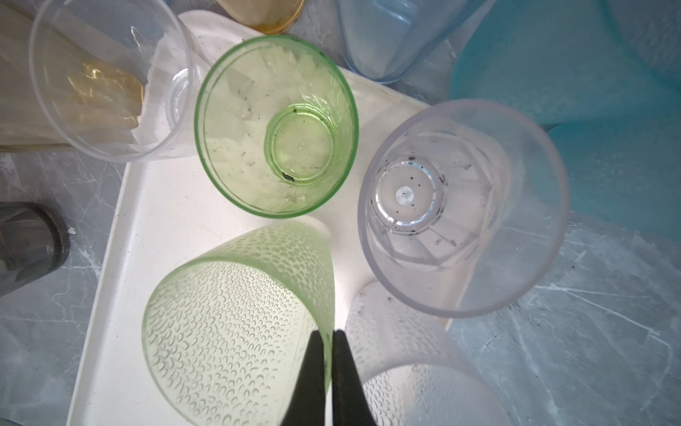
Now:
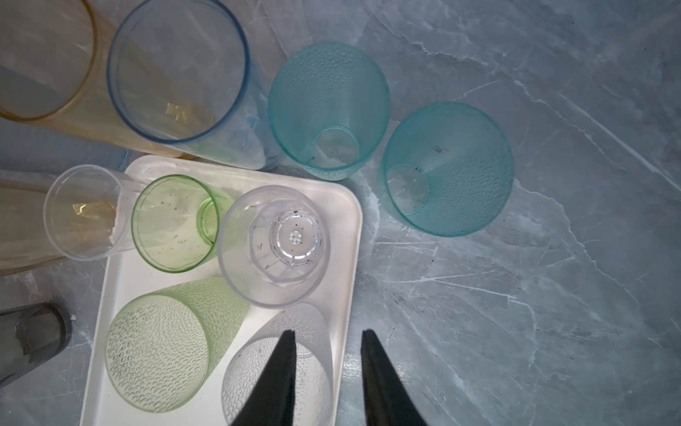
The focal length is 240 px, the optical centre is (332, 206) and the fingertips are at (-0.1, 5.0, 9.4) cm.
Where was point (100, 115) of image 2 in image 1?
out of view
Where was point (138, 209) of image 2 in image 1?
[209, 91]
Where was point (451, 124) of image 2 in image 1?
out of view
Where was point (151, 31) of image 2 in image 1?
out of view
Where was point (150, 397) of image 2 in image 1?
[214, 404]
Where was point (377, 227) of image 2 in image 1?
[512, 207]
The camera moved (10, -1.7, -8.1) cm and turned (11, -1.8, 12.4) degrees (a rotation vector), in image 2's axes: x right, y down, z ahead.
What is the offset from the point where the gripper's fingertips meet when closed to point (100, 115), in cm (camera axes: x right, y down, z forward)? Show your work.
Same point in image 1: out of view, so can't triangulate
Estimated depth ≈ 15.3 cm
Right of the camera ≈ -14.9 cm
Down from the camera ≈ -5.4 cm
Offset = (right, down, depth) - fingertips = (-14.9, -5.4, 15.3) - (-0.1, 5.0, 9.4) = (-14.8, -10.4, 5.9) cm
If I closed now, would that point be between the fingertips? no
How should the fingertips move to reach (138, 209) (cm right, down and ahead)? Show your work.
Same point in image 1: (209, 91)
Lens distortion: small
With the camera's turn undone = (209, 91) rotated by (-11, 1.8, -12.4) degrees = (210, 170)
Disparity in x = 210 - 138 = 72 px
Pixels from centre = 210 - 332 = -122 px
Depth = (focal length * move right - pixels from centre * move ahead) / disparity = (240 * 10 - (-122) * (-8.1)) / 72 = (2400 - 988.2) / 72 = 1411.8 / 72 = 19.6 cm
Right of the camera = (x - centre x) * depth / focal length = (138 - 332) * 19.6 / 240 = -15.8 cm
Down from the camera = (y - centre y) * depth / focal length = (209 - 206) * 19.6 / 240 = 0.2 cm
Offset = (right, down, depth) - fingertips = (-15.8, 0.2, 19.6) - (-0.1, 5.0, 9.4) = (-15.7, -4.8, 10.2) cm
If I closed now, would that point be between the fingertips? no
